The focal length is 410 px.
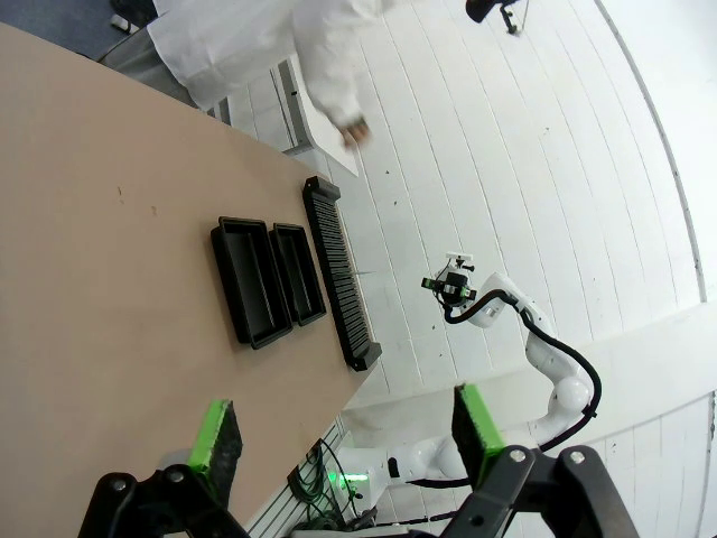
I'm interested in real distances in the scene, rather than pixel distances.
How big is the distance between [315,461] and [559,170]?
6.038ft

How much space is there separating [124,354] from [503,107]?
219.1 centimetres

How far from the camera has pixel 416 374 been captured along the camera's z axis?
210.8cm

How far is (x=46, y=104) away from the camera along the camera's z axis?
294 mm

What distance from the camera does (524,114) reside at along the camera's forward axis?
196.9cm

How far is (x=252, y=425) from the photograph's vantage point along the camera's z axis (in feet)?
1.711

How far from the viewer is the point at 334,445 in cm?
105.0

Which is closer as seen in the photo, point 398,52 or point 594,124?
point 594,124

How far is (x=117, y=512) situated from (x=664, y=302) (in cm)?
236.8

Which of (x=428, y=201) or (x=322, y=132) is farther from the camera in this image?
(x=428, y=201)

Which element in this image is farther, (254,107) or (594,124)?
(254,107)

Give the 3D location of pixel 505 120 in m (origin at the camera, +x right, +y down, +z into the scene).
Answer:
(0.812, -0.835, 1.998)

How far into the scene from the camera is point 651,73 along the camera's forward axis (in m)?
1.718

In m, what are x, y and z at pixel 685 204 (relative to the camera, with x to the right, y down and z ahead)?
(1.810, -0.382, 1.684)

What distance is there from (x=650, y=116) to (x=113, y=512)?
258.5cm

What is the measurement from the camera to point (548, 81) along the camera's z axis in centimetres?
192.5

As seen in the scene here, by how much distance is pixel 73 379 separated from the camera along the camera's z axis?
0.279m

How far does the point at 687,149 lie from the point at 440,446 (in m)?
2.132

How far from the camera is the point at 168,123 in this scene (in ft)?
1.638

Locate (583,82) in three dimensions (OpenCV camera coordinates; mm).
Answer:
(1282, -1084, 1864)

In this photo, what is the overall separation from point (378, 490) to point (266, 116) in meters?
2.141

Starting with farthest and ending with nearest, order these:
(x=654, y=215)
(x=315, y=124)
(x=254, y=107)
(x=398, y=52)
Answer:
(x=254, y=107), (x=398, y=52), (x=654, y=215), (x=315, y=124)

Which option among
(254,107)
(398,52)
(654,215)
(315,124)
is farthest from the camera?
(254,107)
